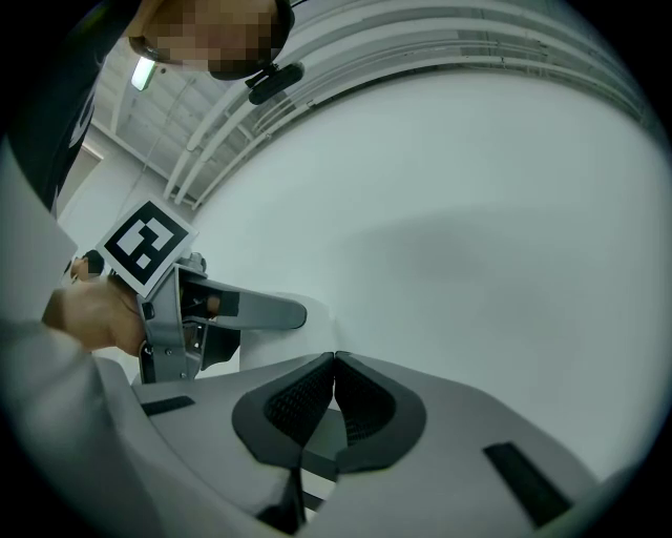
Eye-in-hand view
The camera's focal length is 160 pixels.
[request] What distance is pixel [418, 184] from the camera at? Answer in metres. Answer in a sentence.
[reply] In this image, the depth of pixel [418, 184] is roughly 0.236 metres.
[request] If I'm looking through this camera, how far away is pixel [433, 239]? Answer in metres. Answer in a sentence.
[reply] From the viewpoint of this photo, pixel [433, 239] is 0.191 metres away.
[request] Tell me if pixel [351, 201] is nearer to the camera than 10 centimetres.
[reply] No.
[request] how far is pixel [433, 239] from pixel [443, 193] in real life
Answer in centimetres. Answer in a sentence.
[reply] distance from pixel [443, 193] to pixel [433, 239] is roughly 8.9 centimetres
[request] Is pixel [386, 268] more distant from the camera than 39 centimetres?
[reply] No.
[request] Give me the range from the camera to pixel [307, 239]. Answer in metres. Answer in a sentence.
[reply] Along the camera's viewing axis, pixel [307, 239] is 0.304 metres out.
